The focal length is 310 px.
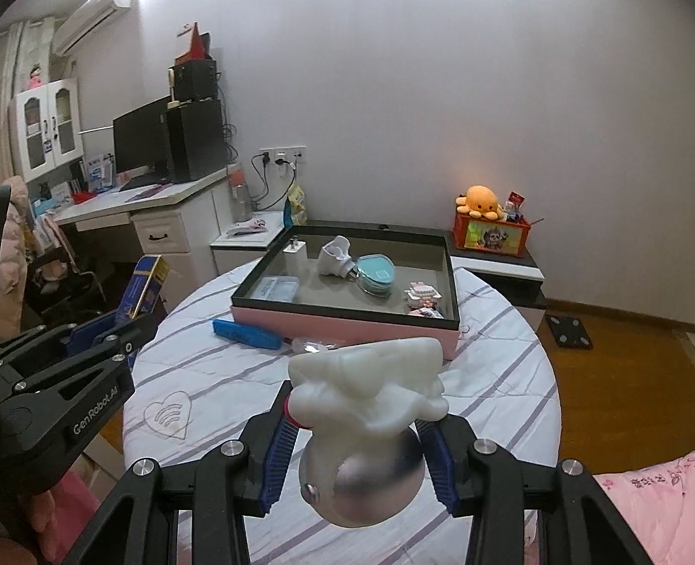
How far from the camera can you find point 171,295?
1340mm

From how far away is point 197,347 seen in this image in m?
0.373

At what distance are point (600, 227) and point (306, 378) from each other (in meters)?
1.839

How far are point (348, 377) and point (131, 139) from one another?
1.962 m

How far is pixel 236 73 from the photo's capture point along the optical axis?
1226 millimetres

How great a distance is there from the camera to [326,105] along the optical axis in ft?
4.173

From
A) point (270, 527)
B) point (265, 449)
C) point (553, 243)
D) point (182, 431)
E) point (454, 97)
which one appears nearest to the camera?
point (265, 449)

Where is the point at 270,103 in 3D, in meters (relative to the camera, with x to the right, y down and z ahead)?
(-0.378, -0.883, 1.301)

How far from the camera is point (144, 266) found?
17.9cm

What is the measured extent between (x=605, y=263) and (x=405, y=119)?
1.370m

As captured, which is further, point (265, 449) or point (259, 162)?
point (259, 162)

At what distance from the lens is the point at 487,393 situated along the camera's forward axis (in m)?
0.300

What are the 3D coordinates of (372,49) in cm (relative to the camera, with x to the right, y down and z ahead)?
(10.2, -104.8, 109.0)

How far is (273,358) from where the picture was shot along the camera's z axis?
358 mm

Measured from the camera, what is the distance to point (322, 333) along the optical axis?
366mm

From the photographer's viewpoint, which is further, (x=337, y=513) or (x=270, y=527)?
(x=270, y=527)

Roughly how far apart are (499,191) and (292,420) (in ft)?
5.015

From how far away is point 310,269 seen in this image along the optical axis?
0.530 m

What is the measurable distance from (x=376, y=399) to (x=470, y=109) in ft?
4.770

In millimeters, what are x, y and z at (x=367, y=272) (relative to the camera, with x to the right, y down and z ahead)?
(29, -15, 455)

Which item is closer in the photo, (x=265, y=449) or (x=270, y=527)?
(x=265, y=449)

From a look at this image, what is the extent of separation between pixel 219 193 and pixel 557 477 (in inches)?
60.45

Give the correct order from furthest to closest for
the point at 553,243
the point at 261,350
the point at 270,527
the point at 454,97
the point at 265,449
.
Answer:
the point at 553,243 > the point at 454,97 > the point at 261,350 > the point at 270,527 > the point at 265,449
